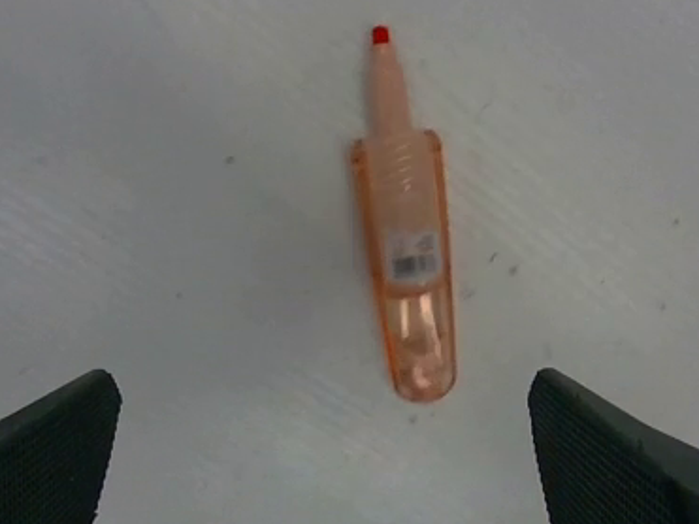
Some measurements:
How far does the point at (588, 97) lie from the point of view of this shot in cm? Format: JSON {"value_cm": 22.8}
Looking at this photo, what's the depth of the point at (611, 172) in cm? Format: JSON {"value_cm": 23.2}
distance from camera to the point at (80, 240) in cm? Format: JSON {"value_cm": 22.5}
